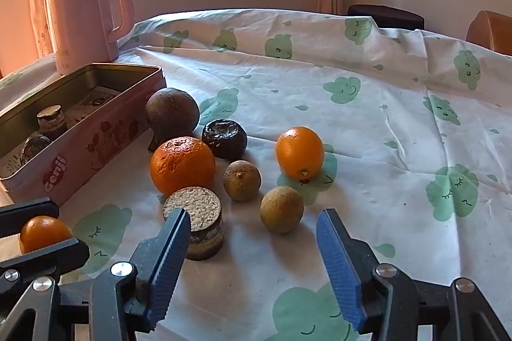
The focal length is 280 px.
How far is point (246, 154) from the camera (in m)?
0.23
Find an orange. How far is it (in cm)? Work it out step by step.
Pixel: (183, 163)
Endpoints: (149, 172), (214, 157)
Size in pixels = √((214 − 149)² + (172 − 157)²) = 67 px
Real size ≈ 4.5 cm
Distance = focal length × real size / size in pixels = 280 × 4.5 / 67 = 18.8 cm
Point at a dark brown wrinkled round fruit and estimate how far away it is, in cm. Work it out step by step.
Pixel: (173, 113)
Endpoints: (148, 123), (196, 103)
Size in pixels = √((196 − 148)² + (123 − 103)²) = 52 px
Real size ≈ 4.6 cm
Distance = focal length × real size / size in pixels = 280 × 4.6 / 52 = 24.8 cm
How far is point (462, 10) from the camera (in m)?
1.64
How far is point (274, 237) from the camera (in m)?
0.16
